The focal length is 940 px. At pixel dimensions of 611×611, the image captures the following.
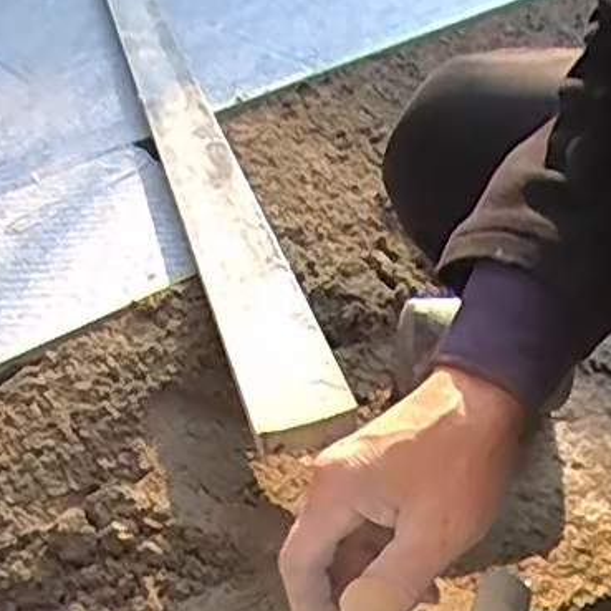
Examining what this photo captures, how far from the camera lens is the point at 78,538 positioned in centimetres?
65.2

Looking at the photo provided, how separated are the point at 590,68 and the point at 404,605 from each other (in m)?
0.277

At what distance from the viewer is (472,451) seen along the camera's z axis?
0.404m

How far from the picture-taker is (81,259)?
2.947ft

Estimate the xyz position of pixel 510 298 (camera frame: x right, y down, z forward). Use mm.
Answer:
(94, -3, 435)

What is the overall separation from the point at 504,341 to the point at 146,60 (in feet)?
3.170

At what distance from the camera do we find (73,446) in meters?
0.717

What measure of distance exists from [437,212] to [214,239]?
32.5cm

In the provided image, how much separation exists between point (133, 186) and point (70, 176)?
0.090 meters

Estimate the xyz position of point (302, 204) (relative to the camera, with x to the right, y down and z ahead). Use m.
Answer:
(-0.004, -0.104, 0.963)

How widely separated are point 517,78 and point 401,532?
314mm

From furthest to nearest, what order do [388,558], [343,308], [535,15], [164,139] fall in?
[535,15], [164,139], [343,308], [388,558]

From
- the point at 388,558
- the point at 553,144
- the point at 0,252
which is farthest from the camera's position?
the point at 0,252

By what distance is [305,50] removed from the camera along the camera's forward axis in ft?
4.333

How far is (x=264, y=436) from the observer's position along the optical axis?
642 millimetres

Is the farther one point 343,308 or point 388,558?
point 343,308

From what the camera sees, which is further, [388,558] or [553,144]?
[553,144]

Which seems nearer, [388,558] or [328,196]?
[388,558]

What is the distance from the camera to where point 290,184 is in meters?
1.000

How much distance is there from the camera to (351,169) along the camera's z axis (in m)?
1.035

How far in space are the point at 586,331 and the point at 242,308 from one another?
1.177ft

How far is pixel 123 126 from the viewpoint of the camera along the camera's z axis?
45.71 inches

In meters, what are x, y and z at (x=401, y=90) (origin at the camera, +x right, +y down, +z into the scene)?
(0.121, -0.272, 1.195)
